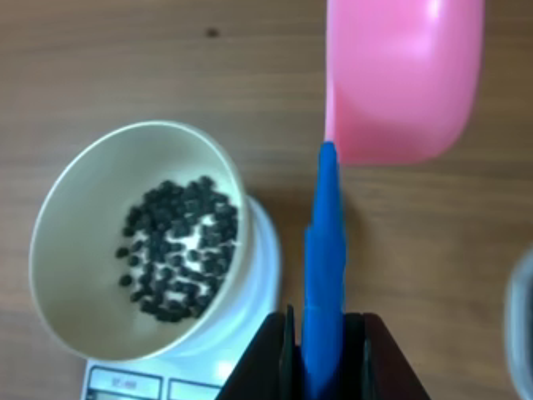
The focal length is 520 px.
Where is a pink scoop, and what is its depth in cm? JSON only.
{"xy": [405, 5], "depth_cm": 10.6}
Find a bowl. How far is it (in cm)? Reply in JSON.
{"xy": [154, 151], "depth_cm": 40.6}
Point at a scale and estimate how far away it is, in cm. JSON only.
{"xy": [148, 397], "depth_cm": 39.5}
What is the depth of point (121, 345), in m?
0.362
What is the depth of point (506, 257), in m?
0.382
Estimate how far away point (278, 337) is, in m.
0.080
